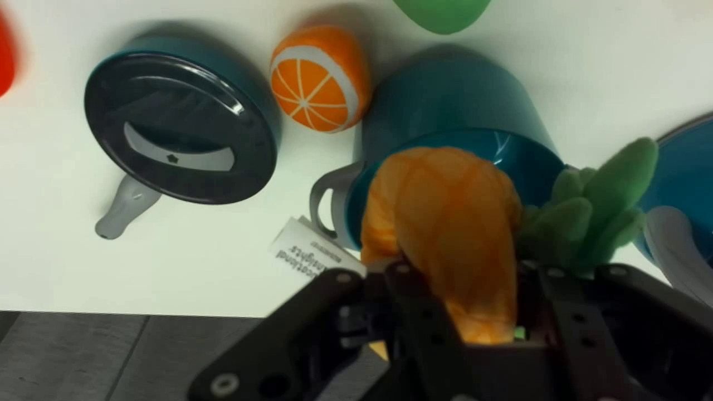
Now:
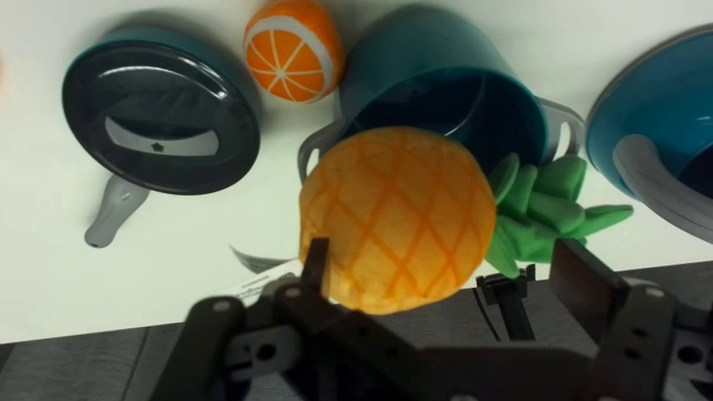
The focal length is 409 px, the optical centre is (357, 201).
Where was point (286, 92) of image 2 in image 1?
[307, 121]
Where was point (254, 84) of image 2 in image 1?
[277, 106]
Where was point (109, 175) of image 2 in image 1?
[123, 174]
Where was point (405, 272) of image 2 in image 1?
hidden
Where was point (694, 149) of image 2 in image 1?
out of view
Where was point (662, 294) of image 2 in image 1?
on the gripper
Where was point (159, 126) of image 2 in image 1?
[175, 137]
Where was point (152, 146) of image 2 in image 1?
[168, 157]
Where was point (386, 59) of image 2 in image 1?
[413, 105]
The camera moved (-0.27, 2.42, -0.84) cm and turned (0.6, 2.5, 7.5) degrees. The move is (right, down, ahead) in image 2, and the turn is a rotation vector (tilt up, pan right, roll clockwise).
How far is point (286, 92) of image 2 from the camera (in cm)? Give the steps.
In image 1: (307, 121)
Lens distortion: small
Corrected for the turn = (307, 121) rotated by (-0.6, -2.5, -7.5) degrees = (279, 133)
Parallax in y = 133 − 92 = 41 px
Pixels from centre = 133 − 201 = -68 px
Depth = (focal length × move down − pixels from centre × move ahead) ÷ parallax = (409 × 2.42 − (-68) × (-0.84)) ÷ 41 = (989.78 − 57.12) ÷ 41 = 932.66 ÷ 41 = 22.7 cm
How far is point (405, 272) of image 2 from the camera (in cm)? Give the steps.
In image 1: hidden, so can't triangulate
Estimated depth ≈ 15.8 cm
